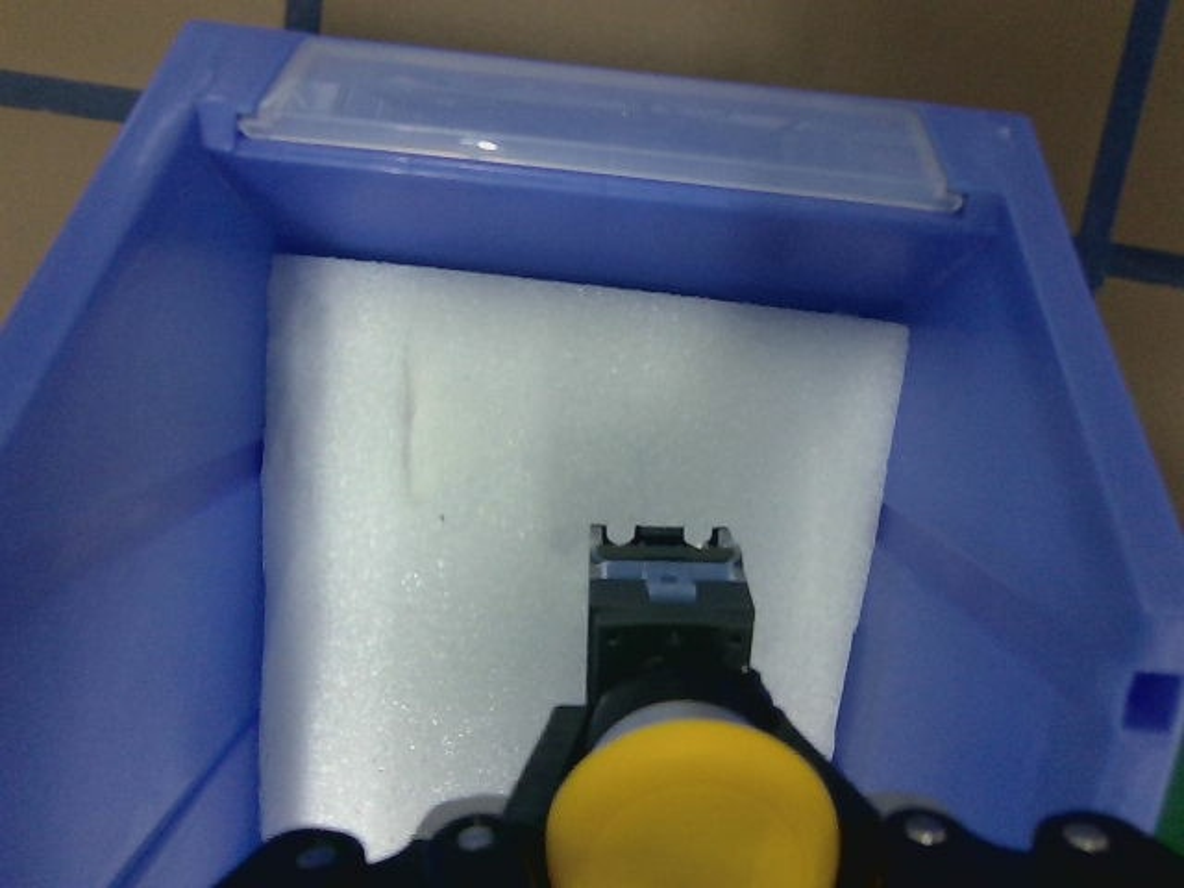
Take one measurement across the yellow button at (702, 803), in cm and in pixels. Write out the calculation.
Actual size ≈ 3.7 cm
Endpoints: (554, 803), (831, 803)
Size in pixels = 831 - 554 = 277 px
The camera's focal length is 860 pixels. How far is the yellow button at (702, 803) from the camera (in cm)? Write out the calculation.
Depth = focal length × actual size / size in pixels = 860 × 3.7 / 277 = 11.5 cm
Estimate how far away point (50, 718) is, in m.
0.155
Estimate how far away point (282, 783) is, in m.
0.247
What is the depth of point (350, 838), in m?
0.113
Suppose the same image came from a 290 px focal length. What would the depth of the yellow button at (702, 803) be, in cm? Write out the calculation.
Depth = focal length × actual size / size in pixels = 290 × 3.7 / 277 = 3.9 cm
